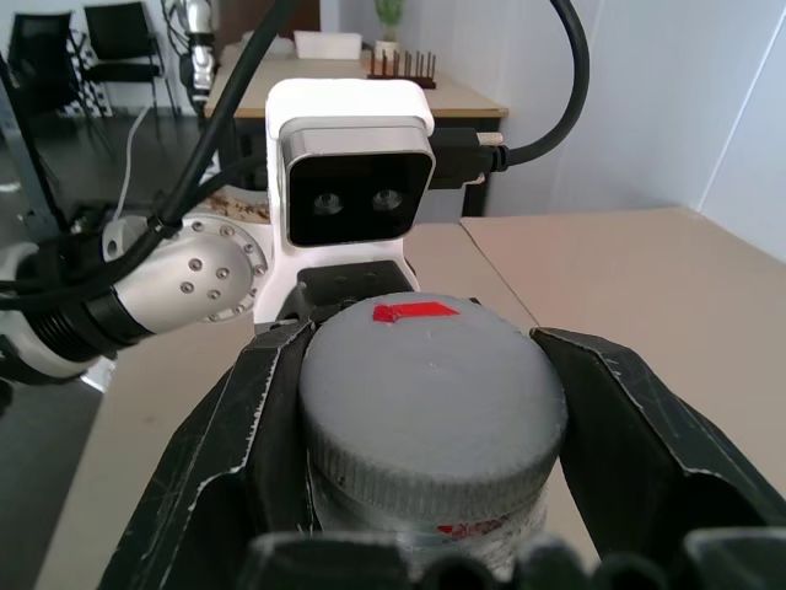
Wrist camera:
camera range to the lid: 3 in
